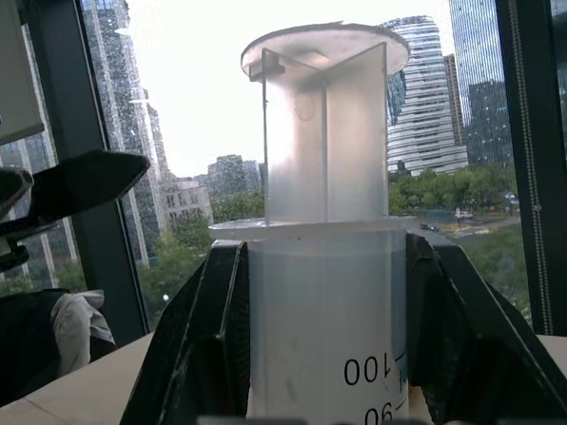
What distance separates the barrel at 328,309 from the camera? [centimetres] Format: JSON
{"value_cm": 7.9}
Which sits further from the lens, the spot at pixel 549,44 or the spot at pixel 438,337? Format: JSON
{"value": "spot at pixel 549,44"}
If you measured straight from the spot at pixel 365,119 to the barrel at 328,309 with a ruler, what would you get? [centimetres] Format: JSON
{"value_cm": 4.2}
Depth to the spot at pixel 303,221, please. [centimetres] Format: JSON
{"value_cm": 8.4}
How far into the scene is the spot at pixel 530,76, counting from the camera? [centimetres] Format: JSON
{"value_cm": 59.1}
